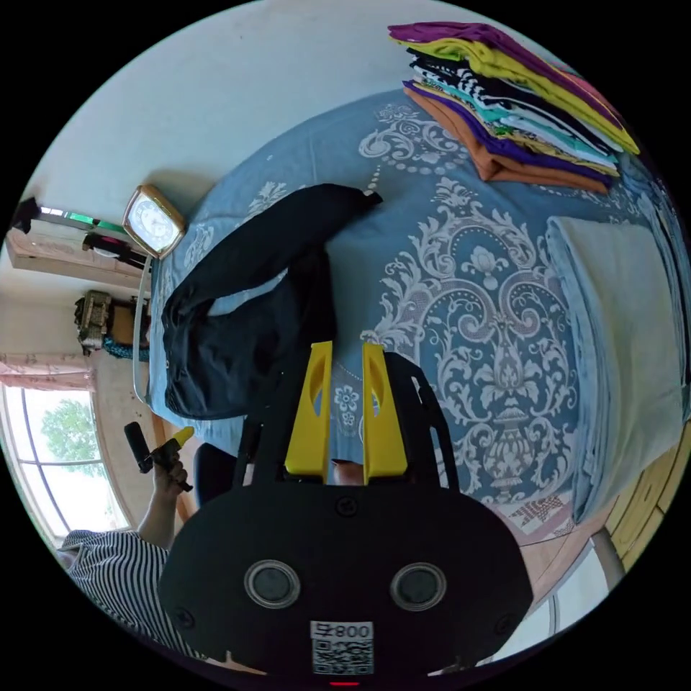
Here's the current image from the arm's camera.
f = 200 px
Looking at this photo, what's the depth of the point at x=425, y=185?
A: 46.5 centimetres
B: 16.0 centimetres
C: 22.8 centimetres
D: 32.5 centimetres
Answer: C
Looking at this photo, what's the depth of the point at x=229, y=240?
A: 24.2 centimetres
B: 38.8 centimetres
Answer: B
Looking at this photo, what's the depth of the point at x=449, y=240?
A: 21.6 centimetres
B: 115.8 centimetres
C: 37.8 centimetres
D: 66.2 centimetres
Answer: A
Looking at this photo, what's the depth of the point at x=448, y=222?
A: 2.6 centimetres
B: 21.4 centimetres
C: 10.6 centimetres
D: 5.3 centimetres
Answer: B
Looking at this photo, what's the depth of the point at x=473, y=268?
A: 3.4 centimetres
B: 6.1 centimetres
C: 20.5 centimetres
D: 11.2 centimetres
Answer: C
